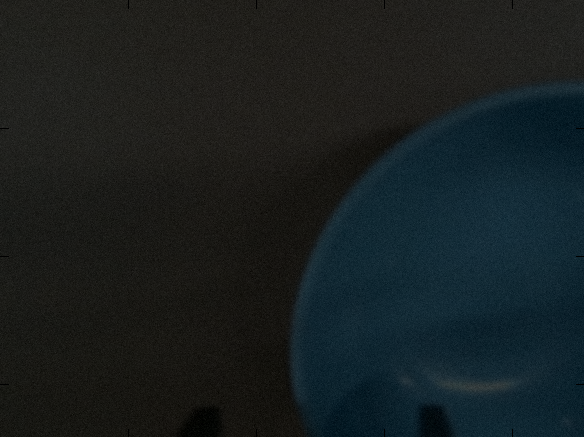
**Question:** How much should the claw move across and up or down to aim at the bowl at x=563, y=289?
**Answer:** Right by 0.080 m / up by 0.039 m

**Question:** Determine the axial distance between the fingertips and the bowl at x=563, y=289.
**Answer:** 0.023 m

